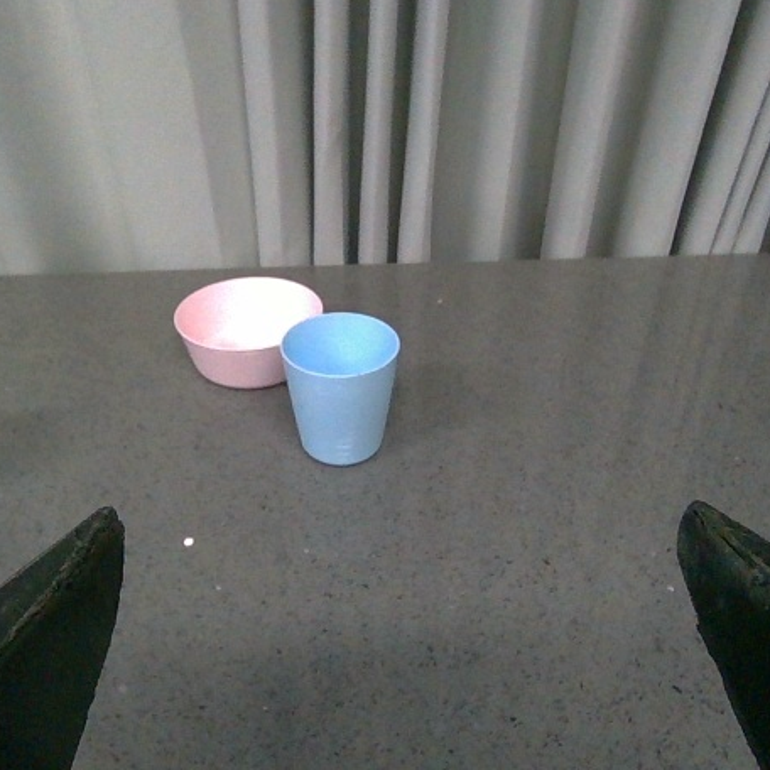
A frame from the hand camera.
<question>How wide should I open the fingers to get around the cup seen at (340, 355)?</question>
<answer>roughly 6.5 cm</answer>
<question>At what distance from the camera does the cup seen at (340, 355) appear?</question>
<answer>roughly 46.9 cm</answer>
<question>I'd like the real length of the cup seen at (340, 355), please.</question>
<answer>roughly 10.1 cm</answer>
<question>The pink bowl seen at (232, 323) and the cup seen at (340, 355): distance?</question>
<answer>roughly 15.1 cm</answer>
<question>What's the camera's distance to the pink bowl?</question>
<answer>roughly 58.3 cm</answer>
